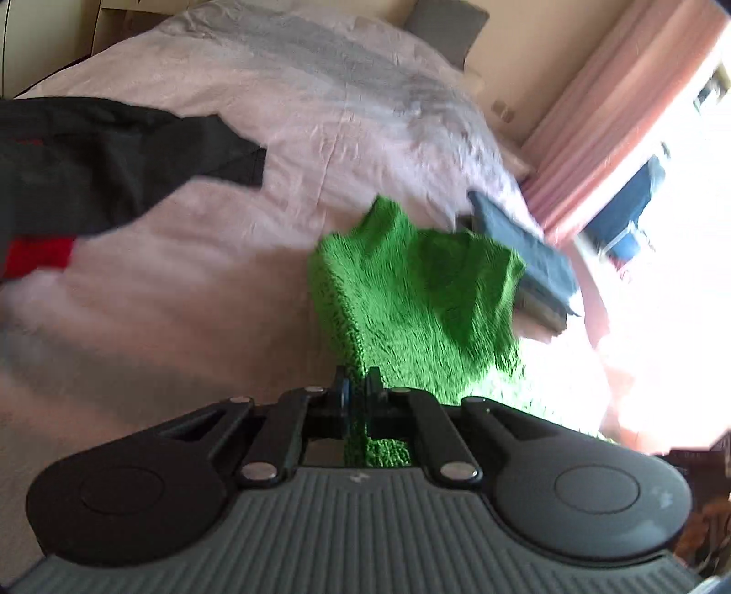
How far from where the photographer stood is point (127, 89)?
1.562 ft

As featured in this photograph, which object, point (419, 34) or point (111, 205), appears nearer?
point (111, 205)

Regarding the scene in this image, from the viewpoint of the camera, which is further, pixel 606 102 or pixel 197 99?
pixel 606 102

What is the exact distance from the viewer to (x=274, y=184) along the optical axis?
52.2 cm

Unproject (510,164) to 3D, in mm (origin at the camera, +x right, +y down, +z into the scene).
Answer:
(809, -670, 1616)

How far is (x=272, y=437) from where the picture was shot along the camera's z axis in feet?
0.234

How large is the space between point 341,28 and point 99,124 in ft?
3.704

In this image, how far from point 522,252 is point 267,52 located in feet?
3.270

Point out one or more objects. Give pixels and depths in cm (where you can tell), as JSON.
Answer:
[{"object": "green knitted sweater", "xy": [411, 293]}, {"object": "pink bedspread", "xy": [183, 297], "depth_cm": 32.2}]

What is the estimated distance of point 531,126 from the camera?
5.911ft

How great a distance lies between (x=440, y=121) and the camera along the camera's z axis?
1130mm

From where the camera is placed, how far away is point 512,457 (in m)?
0.061

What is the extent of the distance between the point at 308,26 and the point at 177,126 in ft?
3.080

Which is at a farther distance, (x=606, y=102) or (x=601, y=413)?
(x=606, y=102)

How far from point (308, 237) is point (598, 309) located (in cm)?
137.4

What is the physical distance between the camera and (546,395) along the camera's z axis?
1.643 ft

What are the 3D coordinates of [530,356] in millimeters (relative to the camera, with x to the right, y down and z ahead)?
(313, 123, 558)

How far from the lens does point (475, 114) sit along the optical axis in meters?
1.284
